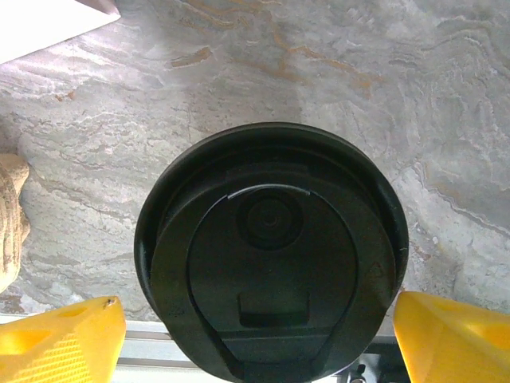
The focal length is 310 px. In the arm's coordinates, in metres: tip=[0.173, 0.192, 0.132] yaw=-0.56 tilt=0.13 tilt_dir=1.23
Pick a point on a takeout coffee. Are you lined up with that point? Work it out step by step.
Takeout coffee: at (271, 248)
Spot straight below the gripper: (259, 309)
Offset right in the picture ≈ 0.004 m
Offset up in the picture ≈ 0.020 m
Picture right, in the arm's axes = (cos(yaw), sin(yaw)) = (cos(-0.56), sin(-0.56)) = (0.847, -0.531)
Picture up, in the arm's axes = (-sin(yaw), cos(yaw)) = (0.531, 0.847)
Move = offset right * picture right + offset up * picture up = 0.004 * (0.847, -0.531) + 0.020 * (0.531, 0.847) = (0.014, 0.015) m
Target = tip + move = (0.173, 0.192) + (0.014, 0.015) = (0.187, 0.207) m
Distance to move = sqrt(0.014^2 + 0.015^2) = 0.021 m
Lined up (within 0.02 m)? 0.021 >= 0.02, so no
